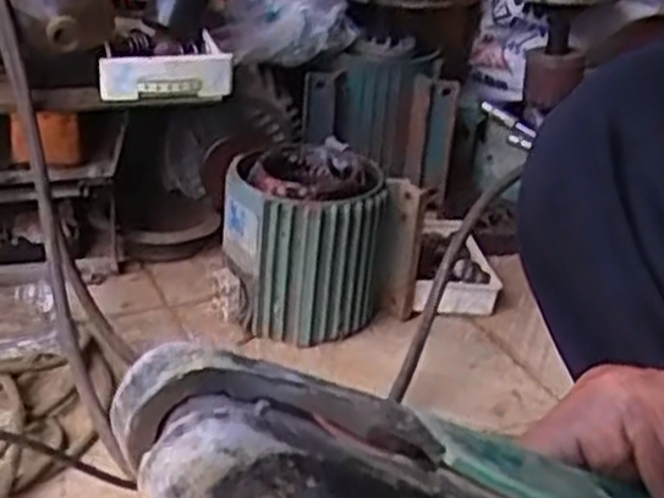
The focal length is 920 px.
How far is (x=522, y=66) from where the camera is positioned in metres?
1.25

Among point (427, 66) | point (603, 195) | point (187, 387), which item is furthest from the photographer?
point (427, 66)

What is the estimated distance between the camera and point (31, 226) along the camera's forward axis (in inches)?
38.99

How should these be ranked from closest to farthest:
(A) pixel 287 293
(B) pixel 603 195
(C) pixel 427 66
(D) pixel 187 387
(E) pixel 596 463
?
(D) pixel 187 387 → (E) pixel 596 463 → (B) pixel 603 195 → (A) pixel 287 293 → (C) pixel 427 66

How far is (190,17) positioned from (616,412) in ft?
2.63

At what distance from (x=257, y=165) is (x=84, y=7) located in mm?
219

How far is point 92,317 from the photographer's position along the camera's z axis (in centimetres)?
89.1

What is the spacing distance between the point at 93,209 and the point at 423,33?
1.604ft

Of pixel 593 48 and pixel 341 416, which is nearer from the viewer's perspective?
pixel 341 416

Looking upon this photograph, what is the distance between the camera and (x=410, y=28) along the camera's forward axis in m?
1.19

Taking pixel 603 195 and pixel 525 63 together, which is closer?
pixel 603 195

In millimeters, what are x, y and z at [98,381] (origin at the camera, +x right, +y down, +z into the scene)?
(-210, 119, 823)

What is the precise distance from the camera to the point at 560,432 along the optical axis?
0.894 feet

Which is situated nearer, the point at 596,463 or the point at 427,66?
the point at 596,463

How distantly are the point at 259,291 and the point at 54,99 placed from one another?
0.27m

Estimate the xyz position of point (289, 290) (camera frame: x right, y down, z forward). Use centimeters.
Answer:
(-4.1, 4.0, 87.7)

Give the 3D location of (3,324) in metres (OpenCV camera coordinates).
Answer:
(-0.317, 0.073, 0.877)

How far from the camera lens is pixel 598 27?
3.938 ft

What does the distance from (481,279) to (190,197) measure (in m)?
0.36

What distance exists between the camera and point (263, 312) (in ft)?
2.94

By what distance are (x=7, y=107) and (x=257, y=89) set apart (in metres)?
0.31

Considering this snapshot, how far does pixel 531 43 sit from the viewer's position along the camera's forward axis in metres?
1.24

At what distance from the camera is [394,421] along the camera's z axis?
0.20 metres
